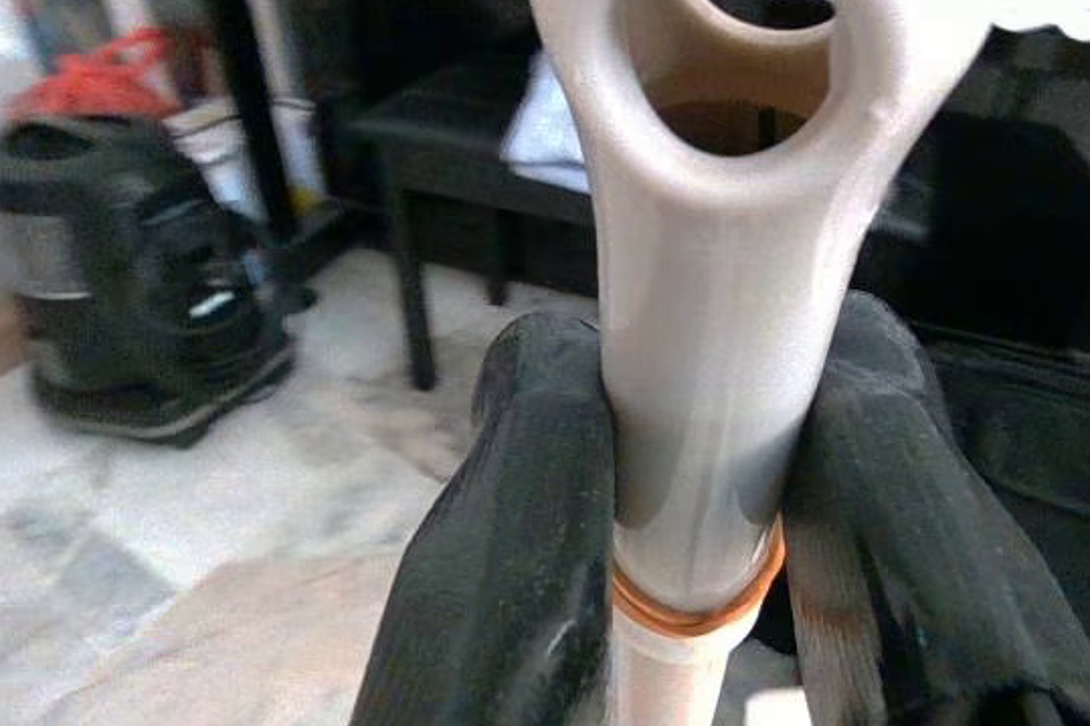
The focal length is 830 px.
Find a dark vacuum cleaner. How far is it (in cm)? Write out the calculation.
Position in the image: (146, 292)
Opposite edges: (98, 117), (184, 444)
Apparent size = √((184 − 98)² + (444 − 117)²) = 338 px
Actual size ≈ 44.0 cm
Distance from the camera = focal length × actual size ÷ apparent size = 830 × 44.0 ÷ 338 = 108.0 cm
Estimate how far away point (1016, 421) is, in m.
0.917
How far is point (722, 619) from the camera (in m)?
0.105
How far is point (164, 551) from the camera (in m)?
1.002
